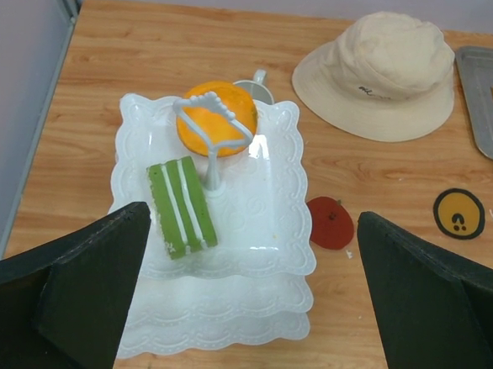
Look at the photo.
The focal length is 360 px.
To drag the red sticker at (333,226) away from the green striped pastry at (177,192), should I pull it leftward in the picture?
Answer: no
Suppose the green striped pastry at (177,192) is to be moved into the red sticker at (333,226)'s column of the photo. Is the needed shift toward the right?
Answer: yes
